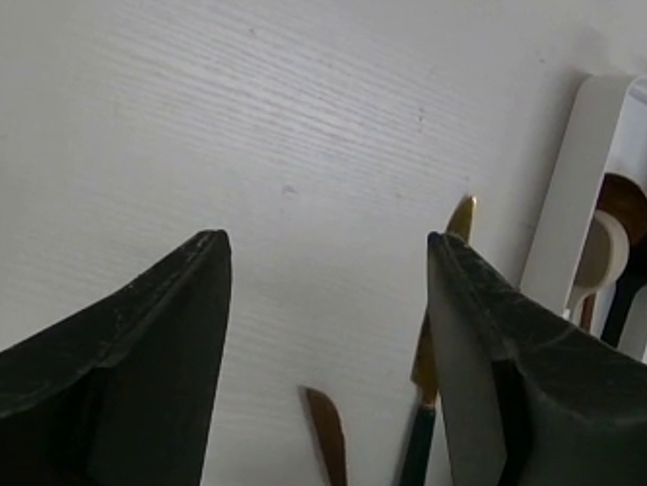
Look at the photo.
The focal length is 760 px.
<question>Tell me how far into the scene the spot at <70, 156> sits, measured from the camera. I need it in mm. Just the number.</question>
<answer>319</answer>
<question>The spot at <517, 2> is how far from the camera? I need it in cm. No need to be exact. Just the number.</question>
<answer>40</answer>
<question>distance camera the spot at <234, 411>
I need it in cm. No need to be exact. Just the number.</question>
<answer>38</answer>
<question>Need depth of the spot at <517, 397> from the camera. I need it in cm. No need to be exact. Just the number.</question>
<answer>7</answer>
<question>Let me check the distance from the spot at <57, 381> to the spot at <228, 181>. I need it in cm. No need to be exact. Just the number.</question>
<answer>27</answer>
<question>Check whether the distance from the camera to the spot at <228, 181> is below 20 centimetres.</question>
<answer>no</answer>
